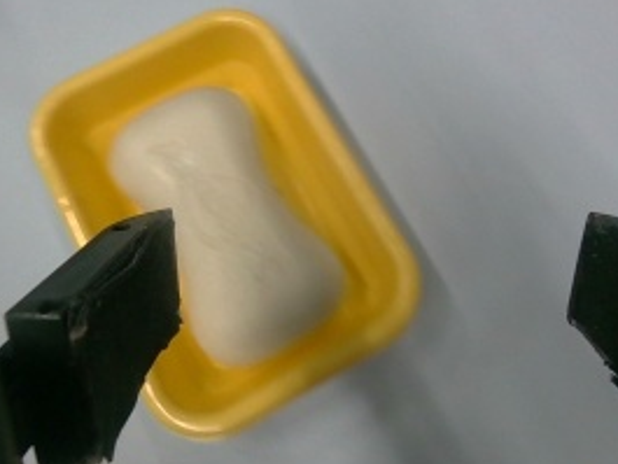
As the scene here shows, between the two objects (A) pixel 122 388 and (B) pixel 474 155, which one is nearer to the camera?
(A) pixel 122 388

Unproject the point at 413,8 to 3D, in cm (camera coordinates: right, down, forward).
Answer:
(4.6, -9.9, 21.8)

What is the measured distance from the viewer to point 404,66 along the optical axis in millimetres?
213

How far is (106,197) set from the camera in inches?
7.28

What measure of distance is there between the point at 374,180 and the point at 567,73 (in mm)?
97

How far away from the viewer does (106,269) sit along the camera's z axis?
2.89 inches

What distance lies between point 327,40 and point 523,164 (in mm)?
97

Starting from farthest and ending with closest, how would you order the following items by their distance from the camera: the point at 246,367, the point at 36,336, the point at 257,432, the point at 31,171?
the point at 31,171, the point at 257,432, the point at 246,367, the point at 36,336

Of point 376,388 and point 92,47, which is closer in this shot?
point 376,388

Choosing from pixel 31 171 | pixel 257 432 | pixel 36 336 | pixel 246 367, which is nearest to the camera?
pixel 36 336

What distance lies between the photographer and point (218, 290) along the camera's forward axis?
6.04 inches

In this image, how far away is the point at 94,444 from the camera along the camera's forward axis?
69mm

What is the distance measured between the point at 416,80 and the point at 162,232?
0.155 m

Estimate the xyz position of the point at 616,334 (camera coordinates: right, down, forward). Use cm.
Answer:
(5.0, 1.7, 8.1)

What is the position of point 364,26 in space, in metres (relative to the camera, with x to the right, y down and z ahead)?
(0.024, -0.089, 0.217)

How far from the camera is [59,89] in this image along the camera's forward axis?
0.577 feet

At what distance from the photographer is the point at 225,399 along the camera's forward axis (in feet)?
0.509

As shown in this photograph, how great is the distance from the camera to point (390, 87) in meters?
0.211

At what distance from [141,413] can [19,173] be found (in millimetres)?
107

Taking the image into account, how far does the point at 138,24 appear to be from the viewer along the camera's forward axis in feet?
0.719

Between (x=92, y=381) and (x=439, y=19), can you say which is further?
(x=439, y=19)

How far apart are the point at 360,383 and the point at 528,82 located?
142 mm

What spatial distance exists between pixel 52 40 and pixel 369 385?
0.195 meters
